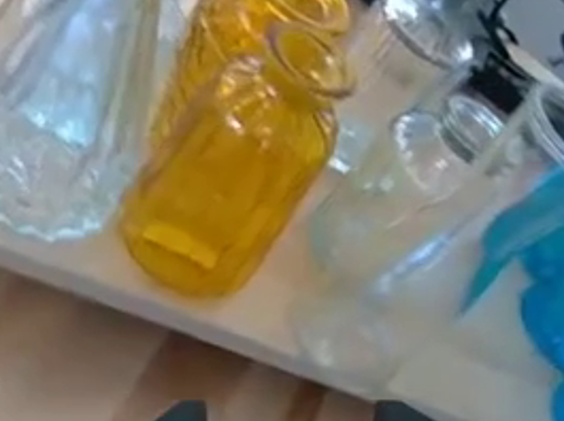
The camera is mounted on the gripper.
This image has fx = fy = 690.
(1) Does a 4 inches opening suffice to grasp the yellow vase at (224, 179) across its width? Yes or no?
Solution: yes
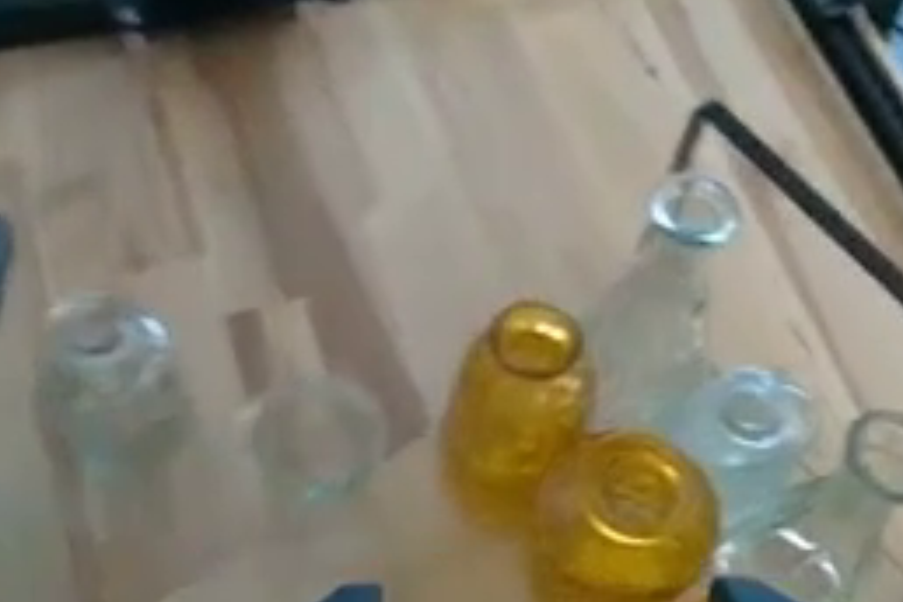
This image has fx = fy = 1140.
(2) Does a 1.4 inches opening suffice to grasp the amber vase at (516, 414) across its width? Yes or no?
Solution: no
